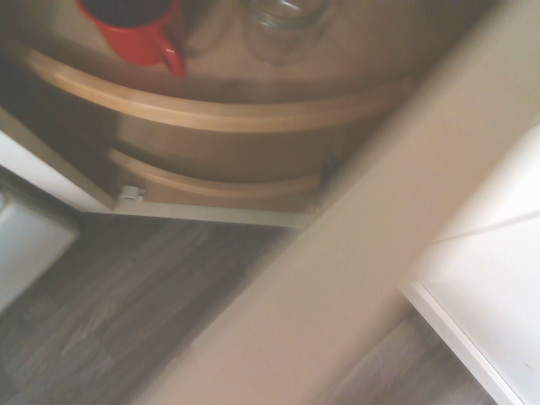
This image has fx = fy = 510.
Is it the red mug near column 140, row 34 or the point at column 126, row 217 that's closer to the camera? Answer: red mug near column 140, row 34
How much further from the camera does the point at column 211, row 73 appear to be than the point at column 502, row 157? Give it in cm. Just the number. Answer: 38.9
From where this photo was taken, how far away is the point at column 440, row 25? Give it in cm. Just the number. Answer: 49.1
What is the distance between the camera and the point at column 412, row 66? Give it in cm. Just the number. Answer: 48.5
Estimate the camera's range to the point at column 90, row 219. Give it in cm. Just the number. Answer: 89.3
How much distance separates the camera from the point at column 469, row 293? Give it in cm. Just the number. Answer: 64.9
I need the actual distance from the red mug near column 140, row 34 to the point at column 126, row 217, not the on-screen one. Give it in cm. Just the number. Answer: 52.6
